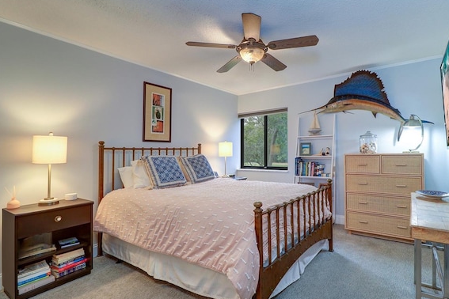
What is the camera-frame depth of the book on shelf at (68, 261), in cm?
228.1
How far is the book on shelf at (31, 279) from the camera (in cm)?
206.2
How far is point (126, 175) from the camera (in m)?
2.975
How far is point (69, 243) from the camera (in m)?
2.383
